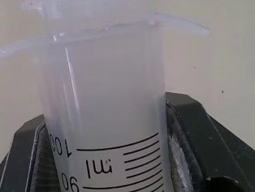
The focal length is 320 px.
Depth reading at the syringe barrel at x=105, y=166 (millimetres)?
78 mm

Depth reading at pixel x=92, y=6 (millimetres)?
71 mm

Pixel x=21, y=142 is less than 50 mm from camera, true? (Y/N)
N

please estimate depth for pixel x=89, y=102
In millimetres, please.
74 mm

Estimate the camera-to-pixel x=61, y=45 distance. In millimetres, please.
72 mm

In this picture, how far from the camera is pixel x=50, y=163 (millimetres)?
77 mm

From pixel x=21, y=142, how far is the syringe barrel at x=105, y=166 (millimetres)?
21 mm

